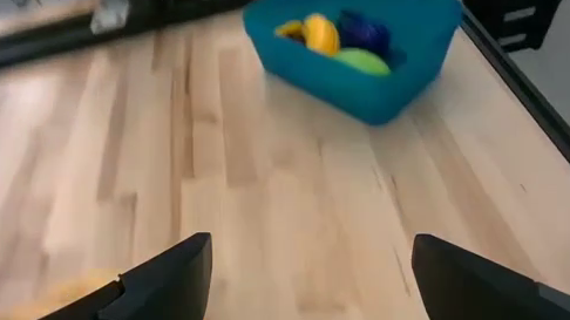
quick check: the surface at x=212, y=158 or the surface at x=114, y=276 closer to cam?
surface at x=114, y=276

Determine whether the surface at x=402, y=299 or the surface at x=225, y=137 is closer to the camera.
surface at x=402, y=299

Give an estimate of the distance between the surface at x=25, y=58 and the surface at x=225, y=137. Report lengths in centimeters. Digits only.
38.1

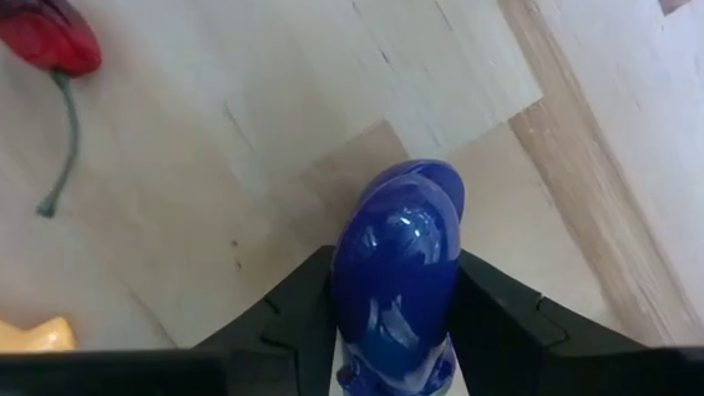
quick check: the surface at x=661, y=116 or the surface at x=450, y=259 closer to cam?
surface at x=450, y=259

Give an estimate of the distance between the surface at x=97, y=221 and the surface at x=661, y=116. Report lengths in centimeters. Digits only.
16.9

